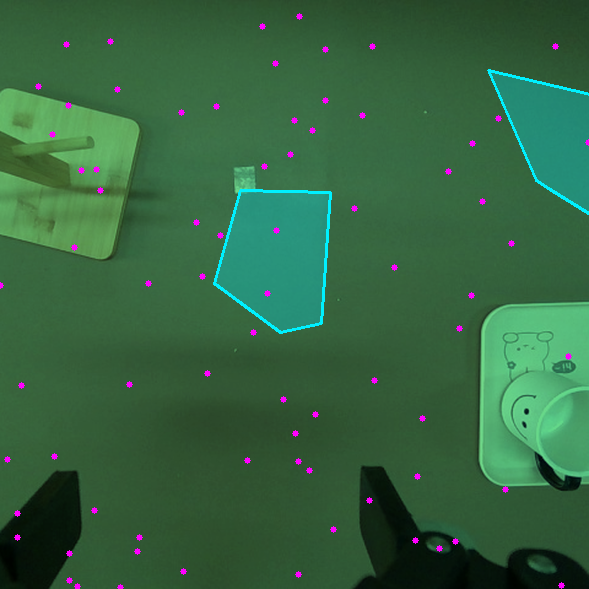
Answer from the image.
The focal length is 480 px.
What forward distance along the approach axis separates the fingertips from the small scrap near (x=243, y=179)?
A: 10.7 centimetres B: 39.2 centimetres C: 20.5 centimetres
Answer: B
